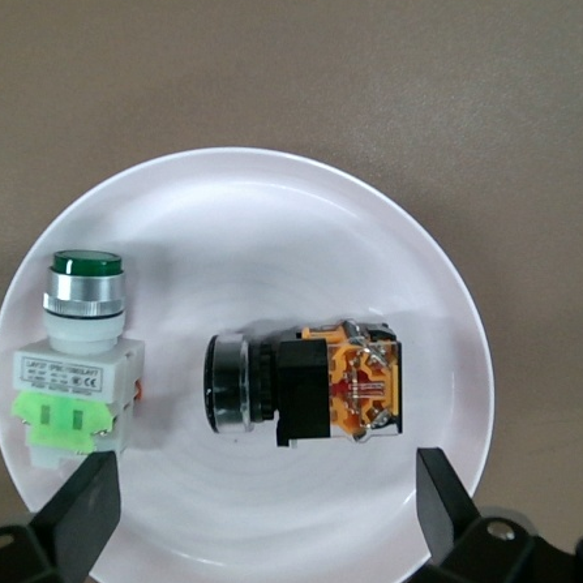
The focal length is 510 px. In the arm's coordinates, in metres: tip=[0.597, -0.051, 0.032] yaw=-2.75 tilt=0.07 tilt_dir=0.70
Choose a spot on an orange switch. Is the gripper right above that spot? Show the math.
Orange switch: at (305, 385)
Going straight down, the gripper lands at: (270, 444)
Offset right in the picture ≈ 0.012 m
Offset up in the picture ≈ 0.021 m
Picture right, in the arm's axes = (cos(yaw), sin(yaw)) = (cos(-2.75), sin(-2.75)) = (-0.924, -0.382)
Picture up, in the arm's axes = (-sin(yaw), cos(yaw)) = (0.382, -0.924)
Move = offset right * picture right + offset up * picture up = 0.012 * (-0.924, -0.382) + 0.021 * (0.382, -0.924) = (-0.003, -0.024) m
Target = tip + move = (0.597, -0.051) + (-0.003, -0.024) = (0.594, -0.075) m
Distance to move = sqrt((-0.003)^2 + (-0.024)^2) = 0.024 m
Lined up (within 0.02 m)? 0.024 >= 0.02, so no
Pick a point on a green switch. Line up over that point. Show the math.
Green switch: at (76, 358)
Going straight down, the gripper lands at: (270, 444)
Offset right in the picture ≈ -0.068 m
Offset up in the picture ≈ 0.030 m
Picture right, in the arm's axes = (cos(yaw), sin(yaw)) = (cos(-2.75), sin(-2.75)) = (-0.924, -0.382)
Picture up, in the arm's axes = (-sin(yaw), cos(yaw)) = (0.382, -0.924)
Move = offset right * picture right + offset up * picture up = -0.068 * (-0.924, -0.382) + 0.030 * (0.382, -0.924) = (0.074, -0.002) m
Target = tip + move = (0.597, -0.051) + (0.074, -0.002) = (0.671, -0.053) m
Distance to move = sqrt(0.074^2 + (-0.002)^2) = 0.074 m
Lined up before moving (within 0.02 m)? 0.074 >= 0.02, so no
